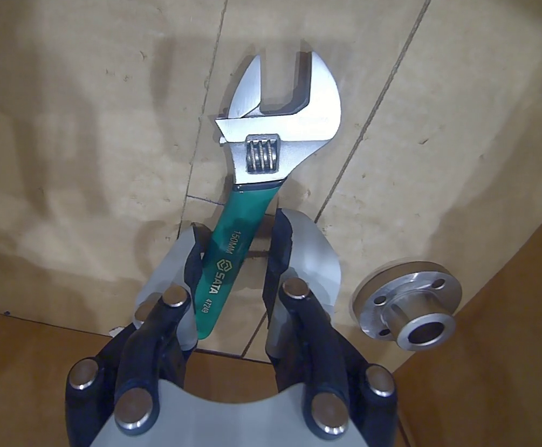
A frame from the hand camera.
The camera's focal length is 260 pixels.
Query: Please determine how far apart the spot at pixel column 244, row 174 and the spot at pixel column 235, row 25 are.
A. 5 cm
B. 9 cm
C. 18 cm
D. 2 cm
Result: A. 5 cm
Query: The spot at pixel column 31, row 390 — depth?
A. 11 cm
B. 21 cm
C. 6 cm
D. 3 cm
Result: A. 11 cm
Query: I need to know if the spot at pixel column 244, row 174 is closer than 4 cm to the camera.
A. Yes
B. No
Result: B. No
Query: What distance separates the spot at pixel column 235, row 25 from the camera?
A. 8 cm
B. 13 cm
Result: A. 8 cm
